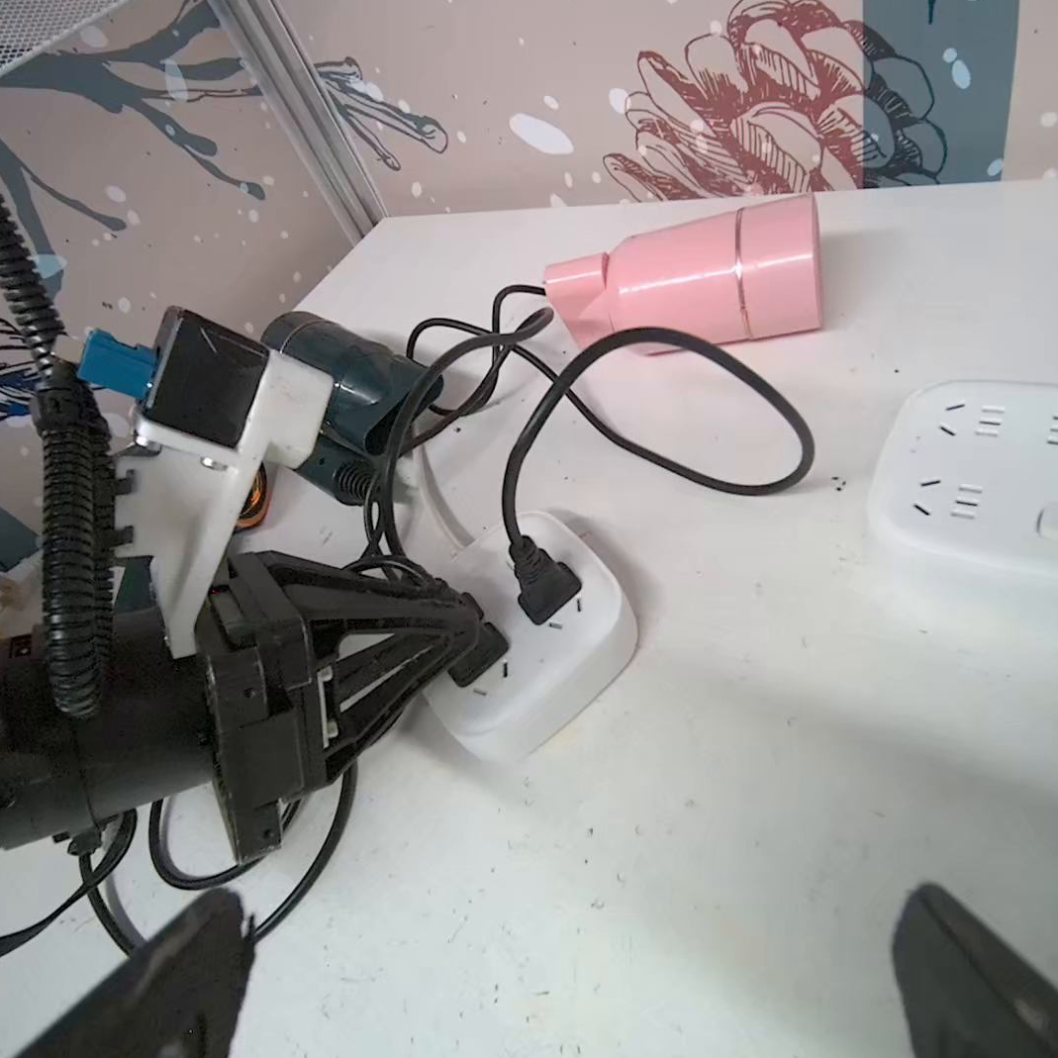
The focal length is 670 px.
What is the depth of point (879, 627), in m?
0.275
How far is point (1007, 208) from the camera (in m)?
0.399
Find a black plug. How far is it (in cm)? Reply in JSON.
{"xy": [547, 582], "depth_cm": 29.7}
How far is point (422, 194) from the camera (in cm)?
72.4
